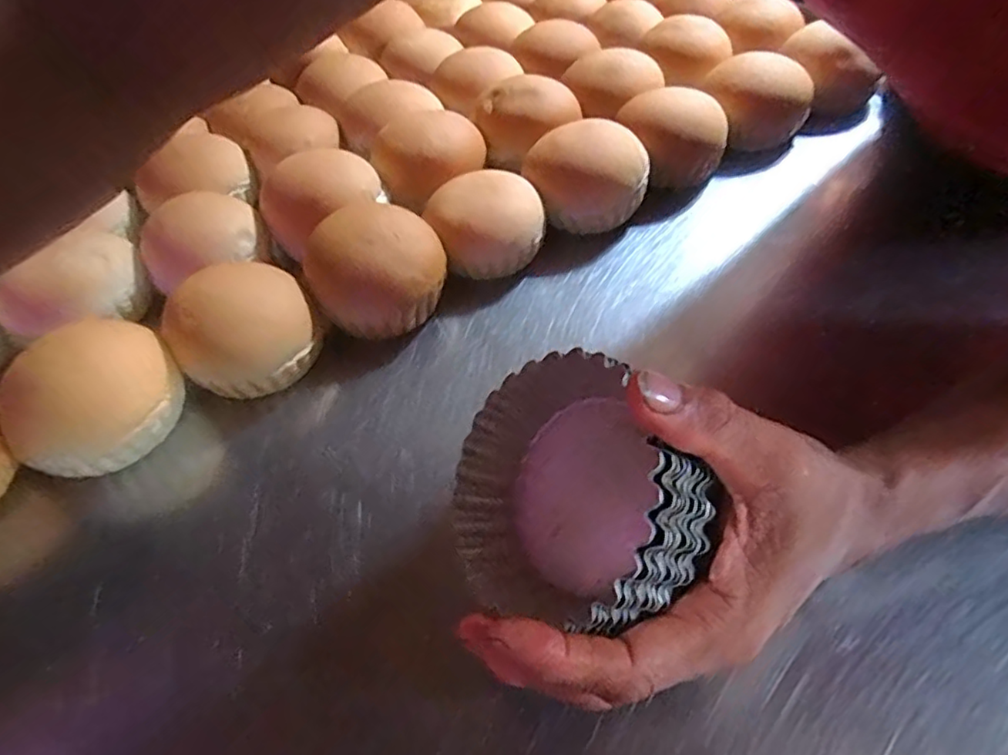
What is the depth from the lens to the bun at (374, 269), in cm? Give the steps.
Edges: (301, 267), (447, 267)
Real size across the view ≈ 9.7 cm
Size in pixels = 447 - 301 = 146 px
Focal length ≈ 600 px
Distance from the camera = focal length × real size / size in pixels = 600 × 9.7 / 146 = 39.9 cm
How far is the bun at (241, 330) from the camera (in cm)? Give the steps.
Edges: (160, 332), (323, 332)
Real size across the view ≈ 10.1 cm
Size in pixels = 323 - 160 = 163 px
Distance from the camera = focal length × real size / size in pixels = 600 × 10.1 / 163 = 37.2 cm
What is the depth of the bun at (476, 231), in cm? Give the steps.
Edges: (421, 216), (545, 216)
Real size across the view ≈ 9.0 cm
Size in pixels = 545 - 421 = 124 px
Distance from the camera = focal length × real size / size in pixels = 600 × 9.0 / 124 = 43.5 cm
